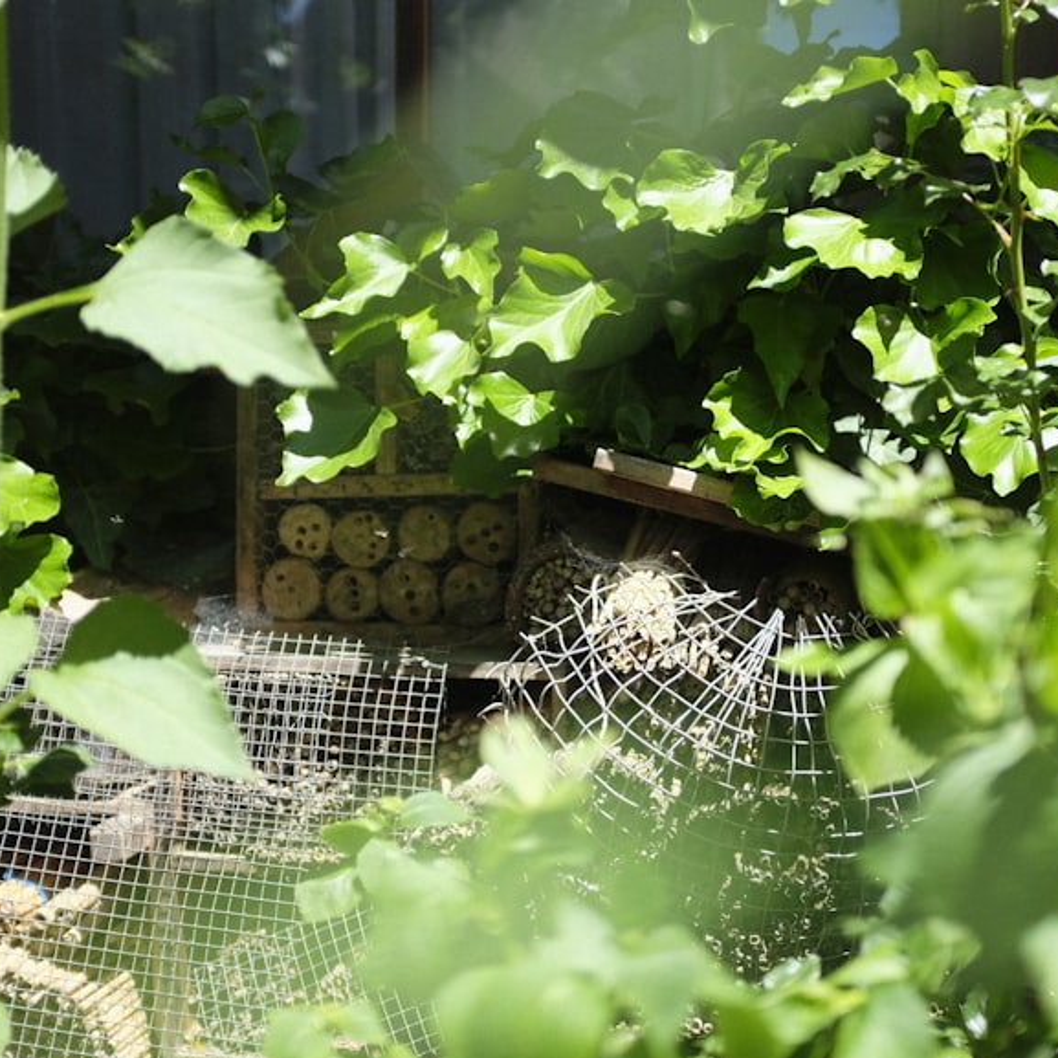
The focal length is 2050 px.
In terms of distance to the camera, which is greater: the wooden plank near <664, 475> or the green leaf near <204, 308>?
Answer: The wooden plank.
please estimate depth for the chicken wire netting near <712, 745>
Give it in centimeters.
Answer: Around 184.8 cm.
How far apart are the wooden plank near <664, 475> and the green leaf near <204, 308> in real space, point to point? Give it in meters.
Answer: Around 1.043 m.
